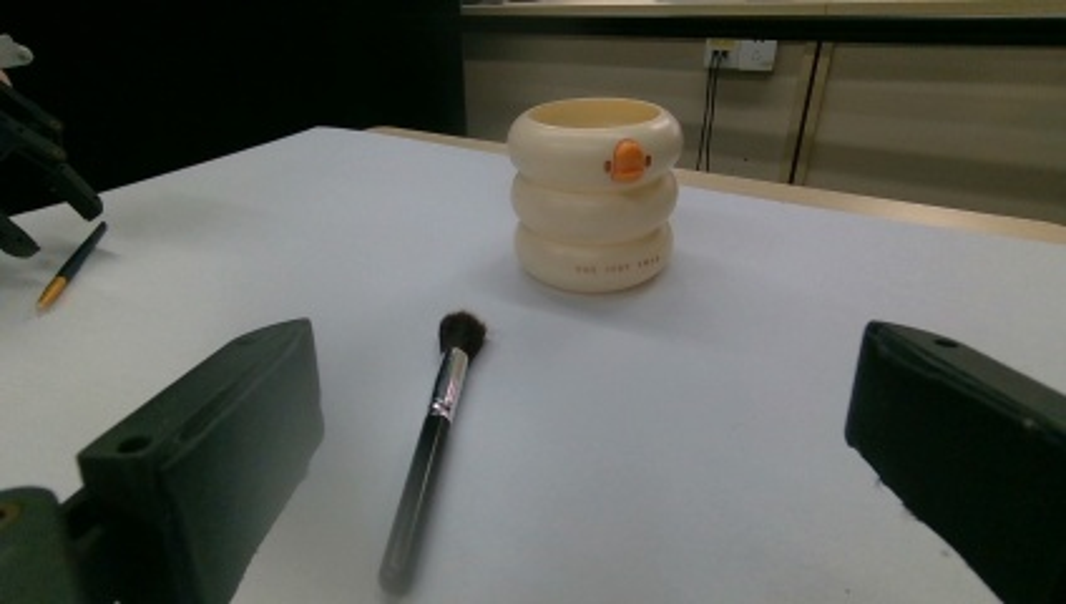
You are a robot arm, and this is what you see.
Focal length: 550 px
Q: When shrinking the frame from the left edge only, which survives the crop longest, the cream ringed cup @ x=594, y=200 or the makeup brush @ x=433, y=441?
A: The cream ringed cup.
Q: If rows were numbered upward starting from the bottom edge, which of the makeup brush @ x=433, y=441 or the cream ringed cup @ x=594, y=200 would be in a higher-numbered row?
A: The cream ringed cup.
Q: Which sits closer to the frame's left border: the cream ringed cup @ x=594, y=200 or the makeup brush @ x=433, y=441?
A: The makeup brush.
